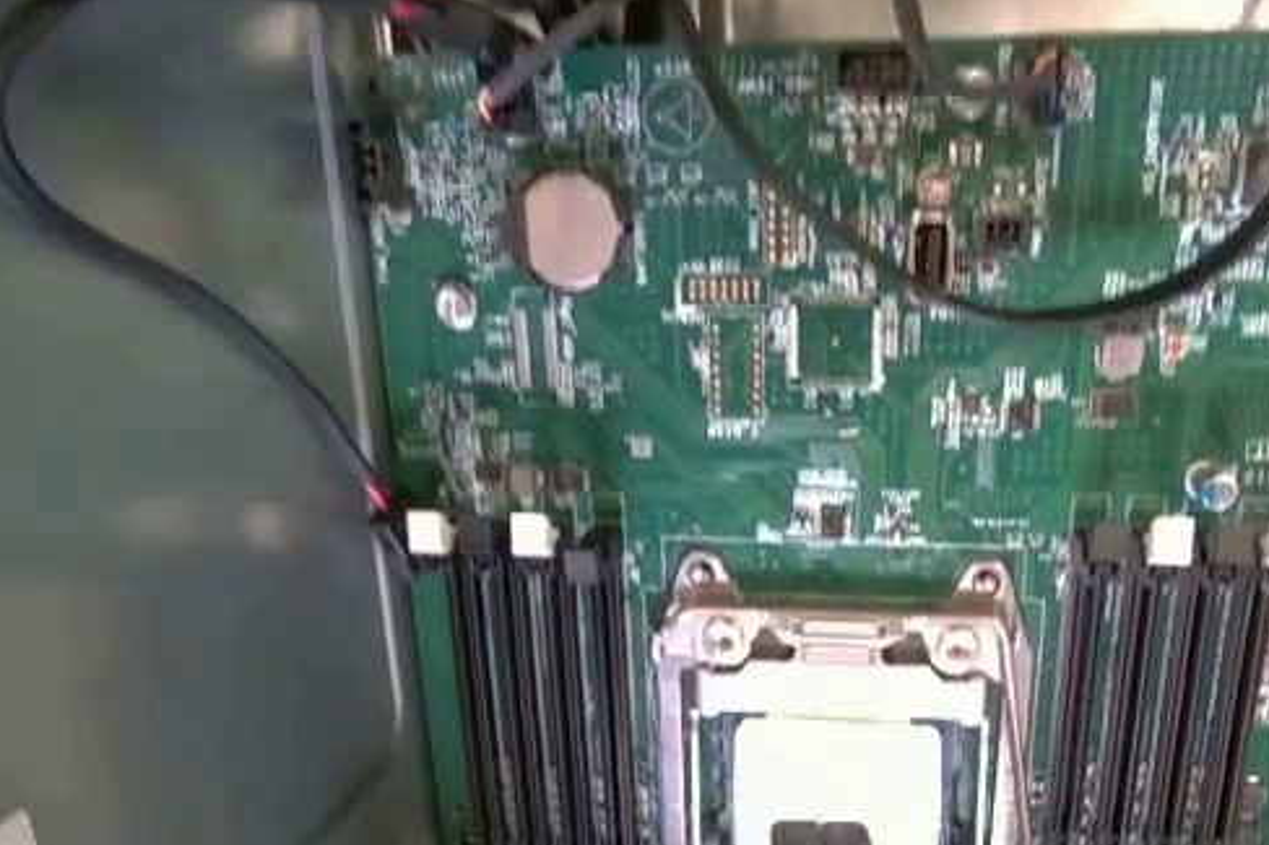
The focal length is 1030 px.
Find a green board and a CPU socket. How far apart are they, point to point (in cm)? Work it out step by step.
Green board: at (747, 399), depth ~ 19.7 cm
CPU socket: at (804, 708), depth ~ 20.8 cm
Gap across the image ~ 6.2 cm
Depth gap = 20.8 - 19.7 = 1.1 cm
Total distance = sqrt(gap across the image**2 + depth gap**2) = sqrt(6.2**2 + 1.1**2) = 6.3 cm
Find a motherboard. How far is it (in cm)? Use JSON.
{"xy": [1163, 620], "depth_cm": 19.7}
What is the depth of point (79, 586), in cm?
13.1
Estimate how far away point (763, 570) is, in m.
0.21
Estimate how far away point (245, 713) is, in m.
0.17
